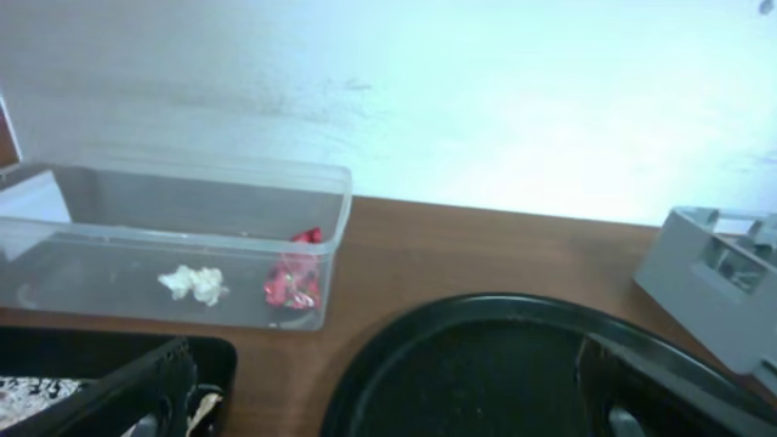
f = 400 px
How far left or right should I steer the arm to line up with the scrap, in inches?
left: 6.2
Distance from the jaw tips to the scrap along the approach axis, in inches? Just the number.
7.6
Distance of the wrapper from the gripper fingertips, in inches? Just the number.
9.3
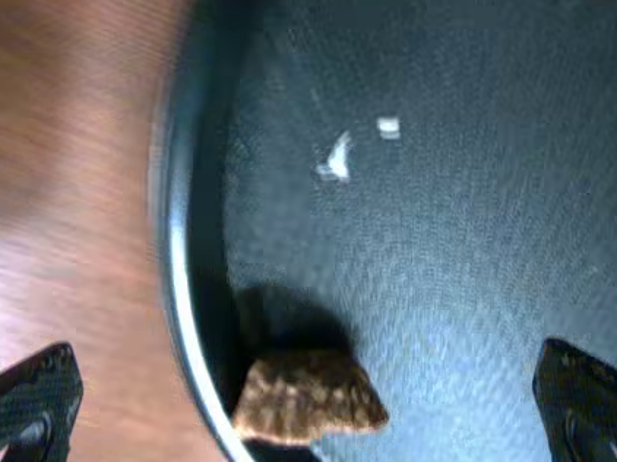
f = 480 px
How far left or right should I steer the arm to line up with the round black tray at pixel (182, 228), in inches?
left: 1.4
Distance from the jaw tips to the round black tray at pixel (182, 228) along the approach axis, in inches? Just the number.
1.6
